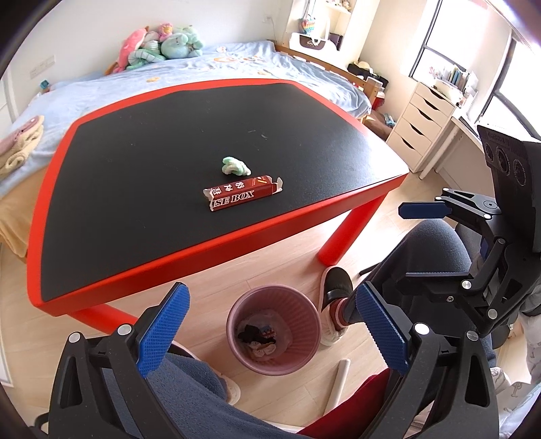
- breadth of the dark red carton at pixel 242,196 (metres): 0.03
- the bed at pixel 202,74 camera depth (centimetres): 68
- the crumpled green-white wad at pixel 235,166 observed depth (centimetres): 25
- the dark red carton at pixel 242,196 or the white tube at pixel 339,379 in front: dark red carton
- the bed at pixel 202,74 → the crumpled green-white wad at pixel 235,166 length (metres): 0.78
